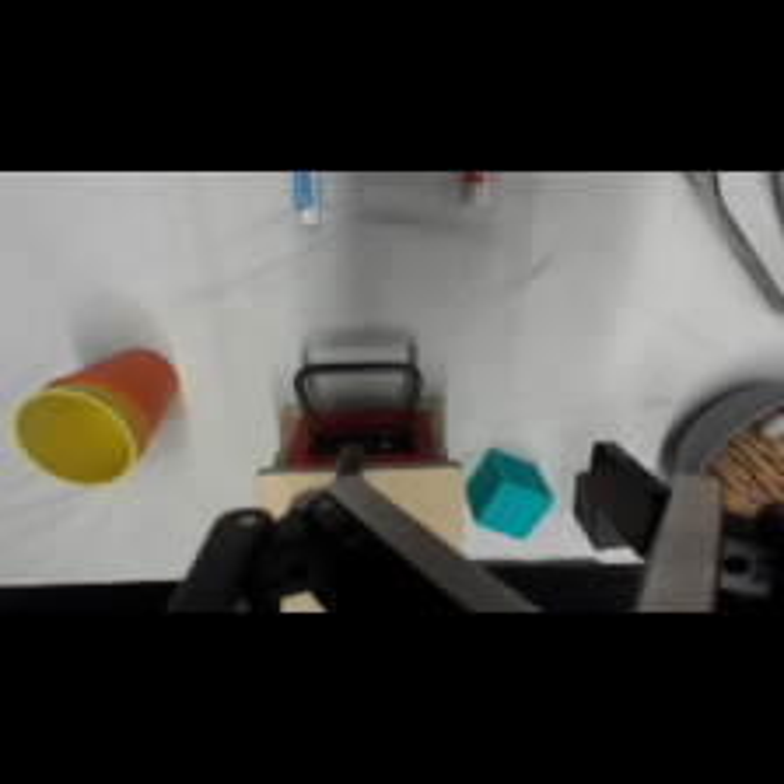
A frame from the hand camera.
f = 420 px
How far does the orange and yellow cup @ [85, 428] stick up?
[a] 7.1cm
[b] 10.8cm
b
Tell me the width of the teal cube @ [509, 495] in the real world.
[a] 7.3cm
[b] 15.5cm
a
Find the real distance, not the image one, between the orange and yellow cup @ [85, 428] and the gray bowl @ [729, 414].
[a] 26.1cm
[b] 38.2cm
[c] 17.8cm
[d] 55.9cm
d
